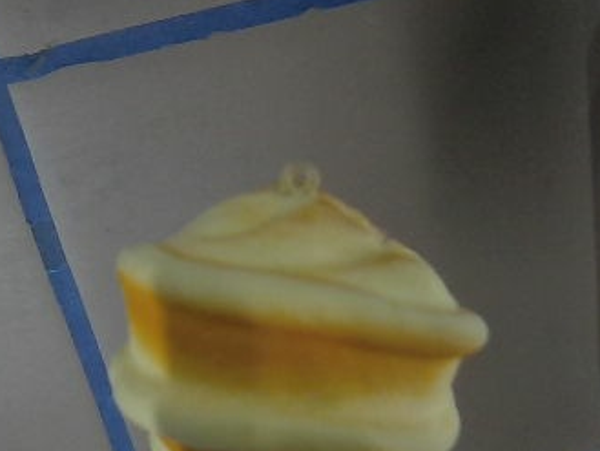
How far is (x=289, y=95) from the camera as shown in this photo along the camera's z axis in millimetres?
322

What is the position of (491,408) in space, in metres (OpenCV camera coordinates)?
(0.086, 0.082, 0.393)

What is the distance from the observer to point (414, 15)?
313 mm

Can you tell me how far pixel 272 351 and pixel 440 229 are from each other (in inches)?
9.46

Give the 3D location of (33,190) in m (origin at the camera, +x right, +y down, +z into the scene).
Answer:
(-0.106, -0.014, 0.330)

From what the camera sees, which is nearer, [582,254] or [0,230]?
[0,230]

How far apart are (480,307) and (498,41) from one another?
0.113 meters

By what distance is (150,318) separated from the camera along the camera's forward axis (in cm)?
11.8

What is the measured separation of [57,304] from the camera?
13.89 inches

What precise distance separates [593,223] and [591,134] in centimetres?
3.9

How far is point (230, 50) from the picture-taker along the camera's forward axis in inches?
12.30

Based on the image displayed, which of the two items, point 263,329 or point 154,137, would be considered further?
point 154,137

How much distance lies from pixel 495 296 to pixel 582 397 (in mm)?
70

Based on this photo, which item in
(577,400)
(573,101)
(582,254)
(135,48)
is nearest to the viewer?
(135,48)

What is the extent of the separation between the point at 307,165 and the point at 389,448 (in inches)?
8.56

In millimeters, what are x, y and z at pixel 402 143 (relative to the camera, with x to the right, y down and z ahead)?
(39, -32, 334)

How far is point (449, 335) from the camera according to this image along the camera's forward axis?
13.0 cm

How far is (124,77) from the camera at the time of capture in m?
0.313

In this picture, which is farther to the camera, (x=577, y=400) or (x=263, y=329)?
(x=577, y=400)

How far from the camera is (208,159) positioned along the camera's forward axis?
1.084ft

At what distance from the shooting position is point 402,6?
12.25 inches

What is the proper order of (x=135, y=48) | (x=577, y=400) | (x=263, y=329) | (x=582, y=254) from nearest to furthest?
1. (x=263, y=329)
2. (x=135, y=48)
3. (x=582, y=254)
4. (x=577, y=400)

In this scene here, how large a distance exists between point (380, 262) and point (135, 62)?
20.4 centimetres
